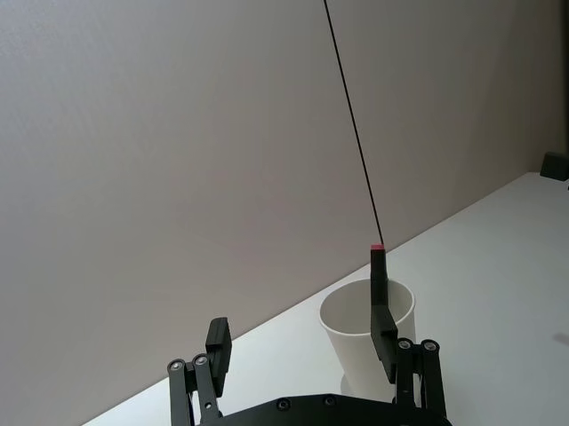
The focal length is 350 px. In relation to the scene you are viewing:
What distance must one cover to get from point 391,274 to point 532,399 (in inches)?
10.25

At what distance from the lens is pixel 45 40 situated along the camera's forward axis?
368mm

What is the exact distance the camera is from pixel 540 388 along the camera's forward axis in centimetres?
31.6

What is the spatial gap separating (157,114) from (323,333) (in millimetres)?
354

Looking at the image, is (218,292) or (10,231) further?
(218,292)

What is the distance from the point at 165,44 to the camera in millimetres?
423

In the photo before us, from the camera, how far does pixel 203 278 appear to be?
486 mm

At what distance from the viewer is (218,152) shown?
1.544 ft

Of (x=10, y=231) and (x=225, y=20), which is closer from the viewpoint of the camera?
(x=10, y=231)

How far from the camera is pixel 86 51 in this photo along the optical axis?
386mm

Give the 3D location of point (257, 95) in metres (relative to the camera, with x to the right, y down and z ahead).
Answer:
(-0.040, -0.156, 0.483)

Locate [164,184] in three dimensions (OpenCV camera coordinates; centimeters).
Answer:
(-15.4, -3.0, 44.6)

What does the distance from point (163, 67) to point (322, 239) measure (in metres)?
0.336

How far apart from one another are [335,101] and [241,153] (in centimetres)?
17.3

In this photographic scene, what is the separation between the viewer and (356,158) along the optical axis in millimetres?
570

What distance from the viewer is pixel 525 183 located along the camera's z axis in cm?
73.1

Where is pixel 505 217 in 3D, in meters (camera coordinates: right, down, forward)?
(0.394, 0.018, 0.623)

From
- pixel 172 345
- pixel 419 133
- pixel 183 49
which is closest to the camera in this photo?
pixel 183 49

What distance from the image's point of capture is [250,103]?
18.92 inches

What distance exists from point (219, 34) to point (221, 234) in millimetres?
265

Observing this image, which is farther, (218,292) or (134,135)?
(218,292)

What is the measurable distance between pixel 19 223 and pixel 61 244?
4.7cm

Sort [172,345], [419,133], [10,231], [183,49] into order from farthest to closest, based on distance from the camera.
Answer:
[419,133], [172,345], [183,49], [10,231]
